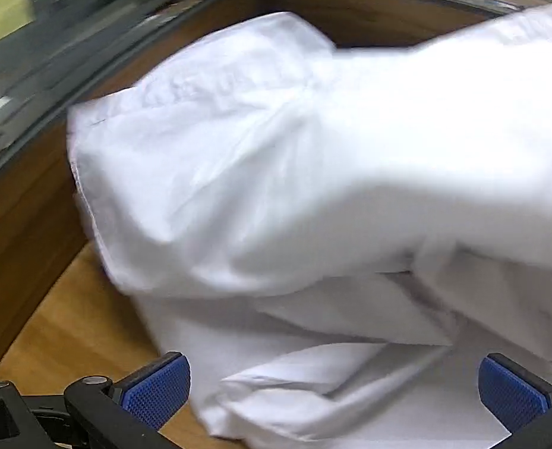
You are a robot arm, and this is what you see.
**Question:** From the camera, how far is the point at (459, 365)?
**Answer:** Maybe 295 millimeters.

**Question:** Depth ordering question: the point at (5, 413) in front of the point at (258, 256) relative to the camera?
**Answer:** yes

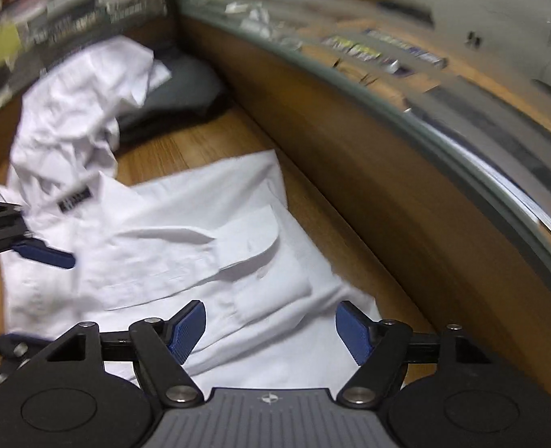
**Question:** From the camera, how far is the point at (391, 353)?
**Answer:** Maybe 70 millimeters.

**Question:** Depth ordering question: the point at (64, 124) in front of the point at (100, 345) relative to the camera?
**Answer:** no

